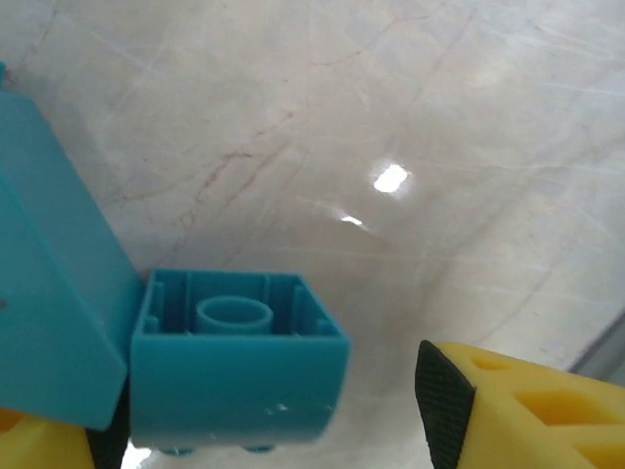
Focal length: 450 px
Would sliding the blue wedge seen at column 3, row 285 rightward in the image start closing the horizontal gap to the upturned light blue lego seen at column 238, row 372?

Yes.

To reach the blue wedge seen at column 3, row 285 from the image centre, should the gripper move towards or away from the image's right edge?

Away from.

